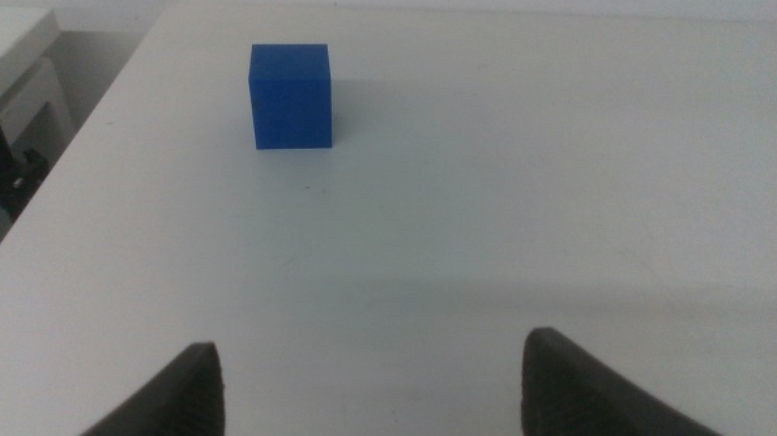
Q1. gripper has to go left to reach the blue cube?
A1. Yes.

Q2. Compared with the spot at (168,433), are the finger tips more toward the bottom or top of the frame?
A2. The finger tips are nearer the top of the frame than the spot at (168,433).

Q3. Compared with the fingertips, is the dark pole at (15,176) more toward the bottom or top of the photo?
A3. The dark pole at (15,176) is closer to the top edge than the fingertips.

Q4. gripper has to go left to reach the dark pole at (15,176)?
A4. Yes.

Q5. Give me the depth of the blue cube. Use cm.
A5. 37.4 cm from the camera.

